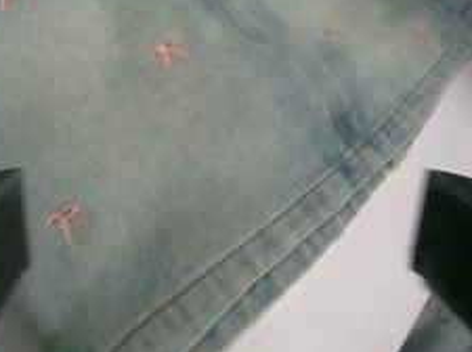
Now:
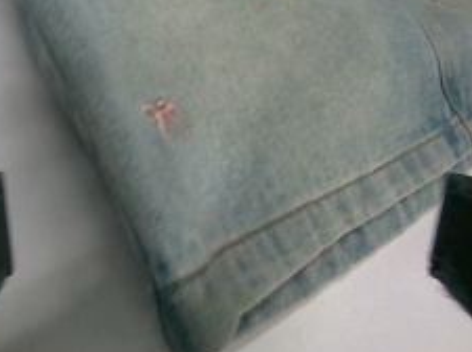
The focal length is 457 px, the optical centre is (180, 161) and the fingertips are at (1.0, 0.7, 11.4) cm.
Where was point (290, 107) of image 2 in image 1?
[188, 182]
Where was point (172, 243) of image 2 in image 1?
[76, 348]
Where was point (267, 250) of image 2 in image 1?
[174, 322]
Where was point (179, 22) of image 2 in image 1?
[81, 118]
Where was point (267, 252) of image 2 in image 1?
[174, 324]
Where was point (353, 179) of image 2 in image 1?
[253, 234]
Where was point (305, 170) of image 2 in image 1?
[205, 239]
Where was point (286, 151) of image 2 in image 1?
[186, 225]
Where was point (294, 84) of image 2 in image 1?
[190, 159]
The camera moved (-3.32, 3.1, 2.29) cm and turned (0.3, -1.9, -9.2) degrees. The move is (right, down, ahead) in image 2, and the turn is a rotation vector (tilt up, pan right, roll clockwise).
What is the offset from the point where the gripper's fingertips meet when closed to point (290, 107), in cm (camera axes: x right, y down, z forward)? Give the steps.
Match in image 1: (188, 182)
Lens distortion: small
With the camera's turn undone = (188, 182) rotated by (-0.3, 1.9, 9.2) degrees = (199, 187)
Shift in x = 199 − 290 = -91 px
Pixels from centre = 199 − 180 = 19 px
Depth = (focal length × move right − pixels from centre × move ahead) / shift = (457 × (-3.32) − 19 × 2.29) / (-91) = (-1517.24 − 43.51) / (-91) = -1560.75 / (-91) = 17.2 cm
Right of the camera = (x − centre x) × depth / focal length = (290 − 180) × 17.2 / 457 = 4.1 cm
Down from the camera = (y − centre y) × depth / focal length = (107 − 161) × 17.2 / 457 = -2.0 cm
From the fingertips = (right, down, depth) − fingertips = (4.1, -2.0, 17.2) − (1.0, 0.7, 11.4) = (3.1, -2.7, 5.8) cm
Would the fingertips close on that exact spot? no
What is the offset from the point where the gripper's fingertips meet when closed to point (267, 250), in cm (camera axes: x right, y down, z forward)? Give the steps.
Match in image 1: (174, 322)
Lens distortion: small
With the camera's turn undone = (174, 322) rotated by (-0.3, 1.9, 9.2) degrees = (163, 323)
Shift in x = 163 − 267 = -104 px
Pixels from centre = 163 − 180 = -17 px
Depth = (focal length × move right − pixels from centre × move ahead) / shift = (457 × (-3.32) − (-17) × 2.29) / (-104) = (-1517.24 − (-38.93)) / (-104) = -1478.31 / (-104) = 14.2 cm
Right of the camera = (x − centre x) × depth / focal length = (267 − 180) × 14.2 / 457 = 2.7 cm
Down from the camera = (y − centre y) × depth / focal length = (250 − 161) × 14.2 / 457 = 2.8 cm
From the fingertips = (right, down, depth) − fingertips = (2.7, 2.8, 14.2) − (1.0, 0.7, 11.4) = (1.7, 2.1, 2.8) cm
Would the fingertips close on that exact spot? no
